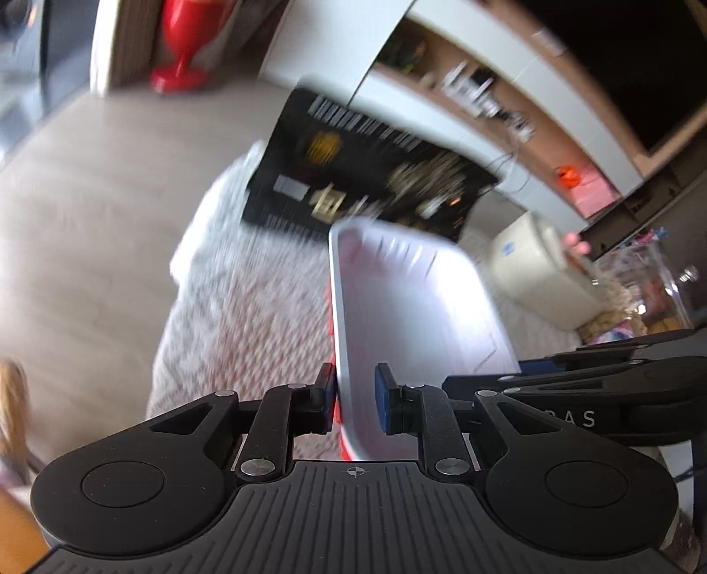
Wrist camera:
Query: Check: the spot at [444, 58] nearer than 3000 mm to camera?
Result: Yes
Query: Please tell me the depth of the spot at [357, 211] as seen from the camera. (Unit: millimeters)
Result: 323 mm
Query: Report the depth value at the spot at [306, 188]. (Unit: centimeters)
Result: 29.6 cm
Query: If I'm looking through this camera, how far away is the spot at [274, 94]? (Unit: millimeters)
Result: 1219 mm
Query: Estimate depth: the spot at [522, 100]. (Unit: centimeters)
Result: 153.1 cm
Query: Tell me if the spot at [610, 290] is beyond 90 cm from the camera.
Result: No
